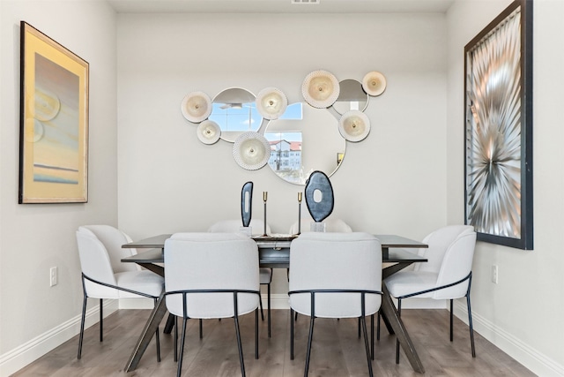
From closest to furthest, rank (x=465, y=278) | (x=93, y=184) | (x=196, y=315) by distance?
(x=196, y=315)
(x=465, y=278)
(x=93, y=184)

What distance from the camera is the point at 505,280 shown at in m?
2.72

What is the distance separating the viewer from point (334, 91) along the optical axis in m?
3.78

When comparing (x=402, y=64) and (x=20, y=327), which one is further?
(x=402, y=64)

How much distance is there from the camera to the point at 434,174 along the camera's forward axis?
3.79m

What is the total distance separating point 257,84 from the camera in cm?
381

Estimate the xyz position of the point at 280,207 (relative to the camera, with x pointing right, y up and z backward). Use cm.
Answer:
(-1, -17, -379)

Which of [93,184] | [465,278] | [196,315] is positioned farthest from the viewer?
[93,184]

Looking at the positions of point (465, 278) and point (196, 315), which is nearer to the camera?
point (196, 315)

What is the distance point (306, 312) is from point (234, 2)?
2.71 m

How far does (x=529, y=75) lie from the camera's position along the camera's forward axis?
94.7 inches

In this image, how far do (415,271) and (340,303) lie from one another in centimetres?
106

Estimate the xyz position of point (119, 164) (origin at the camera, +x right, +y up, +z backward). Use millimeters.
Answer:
(-1475, 216, -3830)

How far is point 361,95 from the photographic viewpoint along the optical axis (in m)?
3.79

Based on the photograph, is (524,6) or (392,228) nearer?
(524,6)

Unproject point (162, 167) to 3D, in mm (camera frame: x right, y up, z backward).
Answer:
(-1084, 192, -3834)

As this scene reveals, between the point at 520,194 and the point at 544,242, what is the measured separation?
0.32m

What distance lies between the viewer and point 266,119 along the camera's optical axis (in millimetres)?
3795

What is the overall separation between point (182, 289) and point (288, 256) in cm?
68

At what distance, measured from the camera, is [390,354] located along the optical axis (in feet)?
8.55

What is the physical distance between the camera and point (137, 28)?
12.6 feet

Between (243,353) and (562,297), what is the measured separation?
1791mm

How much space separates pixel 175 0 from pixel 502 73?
2635mm
